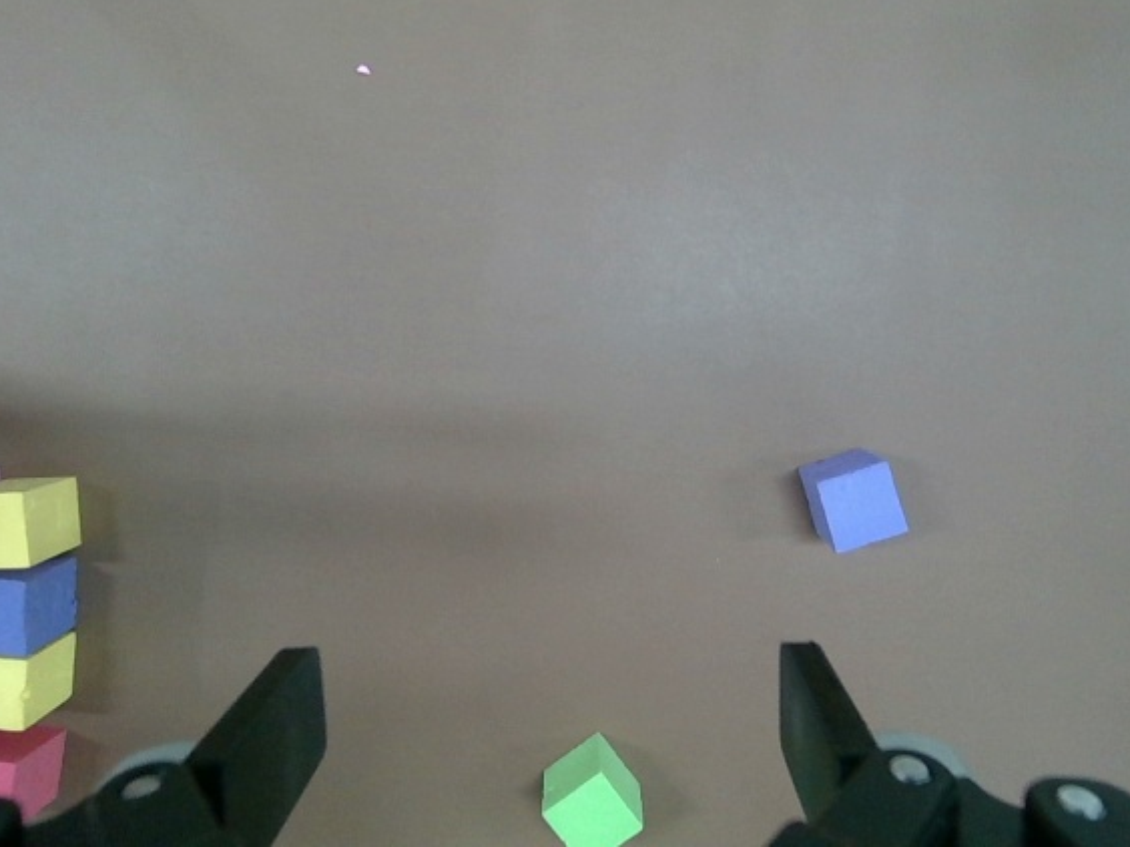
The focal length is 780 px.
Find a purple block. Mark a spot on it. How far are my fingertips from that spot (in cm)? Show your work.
Where the fingertips would meet: pixel (553, 651), depth ≈ 16.4 cm
Purple block: pixel (852, 498), depth ≈ 60.0 cm
Ahead = object depth - fingertip depth = 60.0 - 16.4 = 43.6 cm
Right of the fingertips ≈ 20.2 cm
Down from the fingertips ≈ 4.1 cm
Straight-line distance = √(ahead² + right² + down²) = √(43.6² + 20.2² + 4.1²) = 48.2 cm
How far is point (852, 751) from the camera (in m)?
0.113
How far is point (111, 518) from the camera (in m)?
0.657
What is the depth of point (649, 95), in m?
0.633
